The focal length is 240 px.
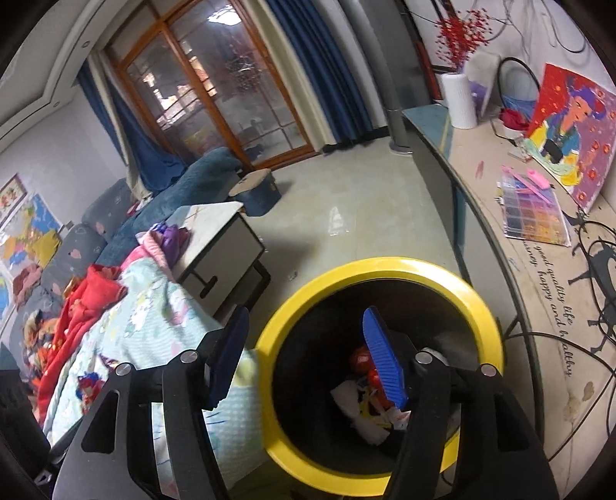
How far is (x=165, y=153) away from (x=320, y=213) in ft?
6.760

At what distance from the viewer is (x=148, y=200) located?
80.80 inches

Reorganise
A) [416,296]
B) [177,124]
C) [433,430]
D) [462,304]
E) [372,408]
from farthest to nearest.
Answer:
[177,124] > [372,408] > [416,296] > [462,304] > [433,430]

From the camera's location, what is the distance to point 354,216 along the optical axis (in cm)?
122.5

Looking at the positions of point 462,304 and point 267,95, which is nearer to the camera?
point 462,304

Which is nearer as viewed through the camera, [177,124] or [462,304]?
[462,304]

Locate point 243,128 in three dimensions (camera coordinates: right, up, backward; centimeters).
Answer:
(-65.2, 129.0, -216.8)

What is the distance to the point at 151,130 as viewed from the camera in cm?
206.5

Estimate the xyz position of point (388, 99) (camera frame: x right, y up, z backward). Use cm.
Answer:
(54.6, 101.2, -126.2)

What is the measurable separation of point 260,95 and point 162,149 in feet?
4.339

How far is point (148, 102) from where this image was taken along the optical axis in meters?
1.893

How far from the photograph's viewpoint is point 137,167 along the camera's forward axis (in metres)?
1.972

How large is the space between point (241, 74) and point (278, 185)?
122.8 centimetres

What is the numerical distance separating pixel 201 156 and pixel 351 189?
1956mm

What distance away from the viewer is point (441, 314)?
0.253m

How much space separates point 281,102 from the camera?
1.906 meters

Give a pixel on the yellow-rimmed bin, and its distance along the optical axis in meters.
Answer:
(481, 308), 0.183 meters

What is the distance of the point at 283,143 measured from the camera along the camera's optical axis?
7.337 ft
